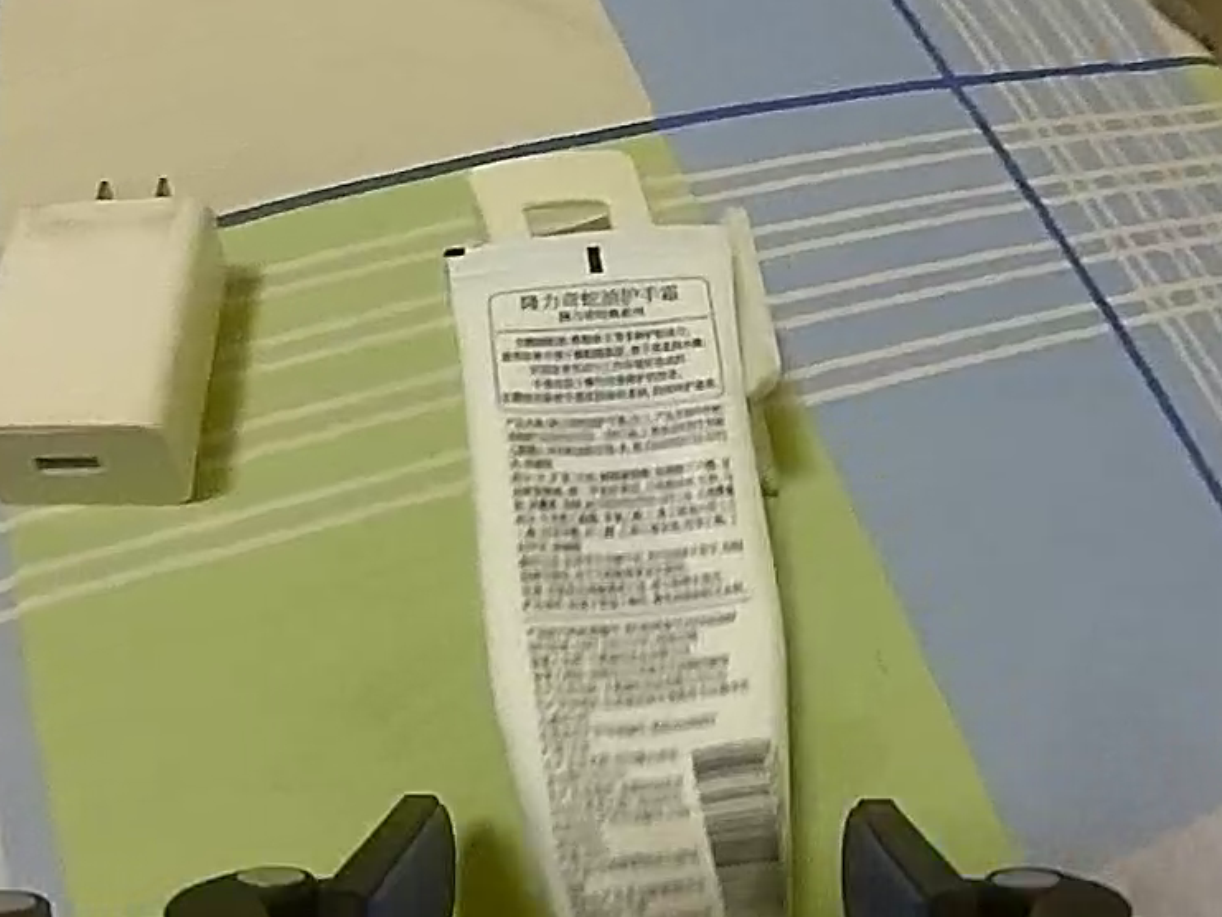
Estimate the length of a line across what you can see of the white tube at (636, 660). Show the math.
True size ≈ 4.3 cm
Edge pixels: (491, 676), (786, 644)
Apparent size = √((786 − 491)² + (676 − 644)²) = 297 px
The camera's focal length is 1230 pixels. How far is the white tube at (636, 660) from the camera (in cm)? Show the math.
Depth = focal length × true size ÷ apparent size = 1230 × 4.3 ÷ 297 = 17.8 cm
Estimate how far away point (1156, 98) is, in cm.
29.1
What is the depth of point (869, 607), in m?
0.21
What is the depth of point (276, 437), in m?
0.22
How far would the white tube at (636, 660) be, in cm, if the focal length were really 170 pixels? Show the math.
Depth = focal length × true size ÷ apparent size = 170 × 4.3 ÷ 297 = 2.5 cm
